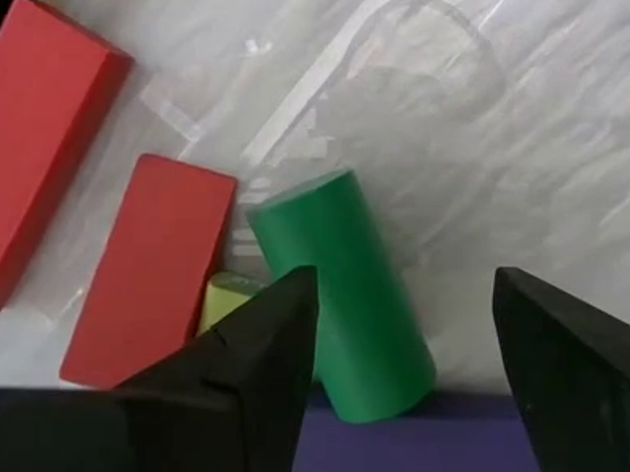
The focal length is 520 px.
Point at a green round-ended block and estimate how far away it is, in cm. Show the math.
Location: (312, 224)
Opposite edges: (297, 188), (397, 413)
Apparent size = sqrt((397 - 297)^2 + (413 - 188)^2) = 246 px
Real size ≈ 6.3 cm
Distance from the camera = focal length * real size / apparent size = 520 * 6.3 / 246 = 13.3 cm
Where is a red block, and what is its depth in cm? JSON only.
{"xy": [50, 78], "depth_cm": 13.3}
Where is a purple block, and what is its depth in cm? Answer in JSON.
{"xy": [457, 442], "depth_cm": 14.7}
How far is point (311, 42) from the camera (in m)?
0.146
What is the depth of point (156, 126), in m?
0.151
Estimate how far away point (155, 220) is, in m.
0.144
